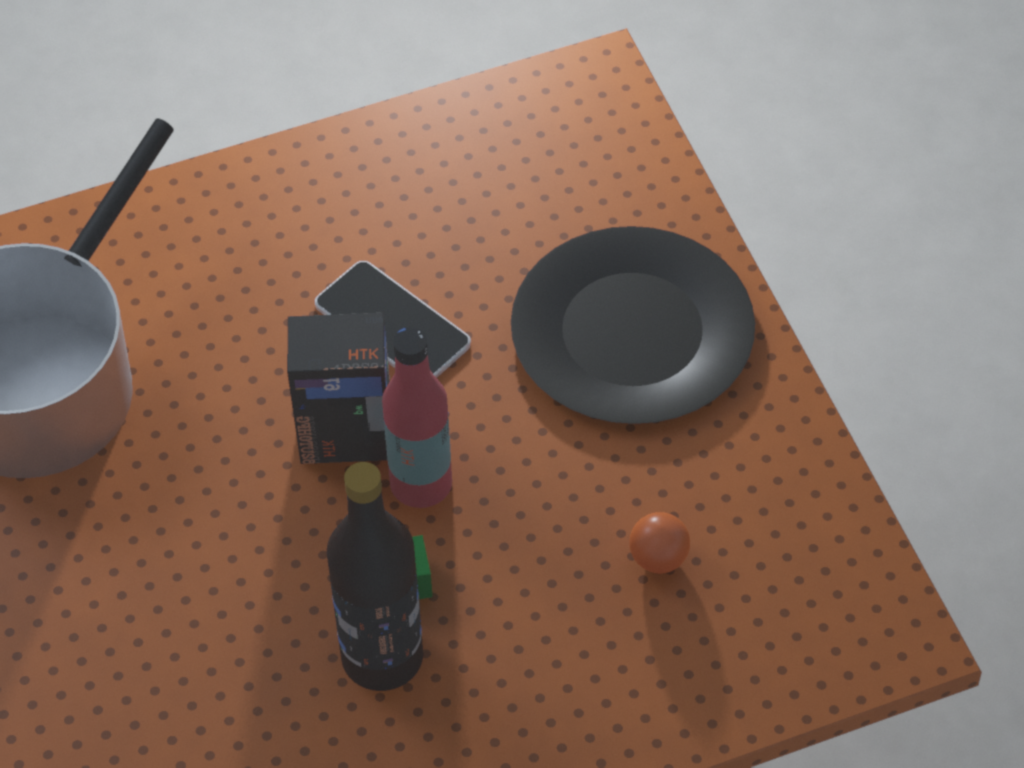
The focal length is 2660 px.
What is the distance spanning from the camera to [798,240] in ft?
11.570

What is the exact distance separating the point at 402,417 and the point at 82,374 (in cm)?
38.7

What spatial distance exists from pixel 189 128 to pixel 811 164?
33.54 inches

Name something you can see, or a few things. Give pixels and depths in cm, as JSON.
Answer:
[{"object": "bottle", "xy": [416, 425], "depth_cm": 242.4}, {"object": "phone", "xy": [399, 313], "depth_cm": 266.0}]

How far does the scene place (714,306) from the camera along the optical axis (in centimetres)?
265.9

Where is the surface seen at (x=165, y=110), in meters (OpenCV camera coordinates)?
(-0.478, -0.378, 3.672)

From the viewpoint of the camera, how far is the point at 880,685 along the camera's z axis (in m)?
2.422

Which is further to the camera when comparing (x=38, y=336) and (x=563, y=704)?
(x=38, y=336)

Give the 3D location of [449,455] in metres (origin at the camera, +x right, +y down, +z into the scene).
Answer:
(-0.059, 0.067, 2.506)

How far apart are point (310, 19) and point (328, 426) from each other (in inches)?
53.96

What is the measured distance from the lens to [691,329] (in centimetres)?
264.9

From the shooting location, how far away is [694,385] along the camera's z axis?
2.602 m

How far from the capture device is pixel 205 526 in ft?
8.301

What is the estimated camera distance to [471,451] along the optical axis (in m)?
2.575

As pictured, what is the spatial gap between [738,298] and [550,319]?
189 millimetres

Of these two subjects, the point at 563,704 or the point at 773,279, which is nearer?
the point at 563,704

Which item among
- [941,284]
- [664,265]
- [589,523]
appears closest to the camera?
[589,523]

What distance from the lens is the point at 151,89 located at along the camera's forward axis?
3.694 m
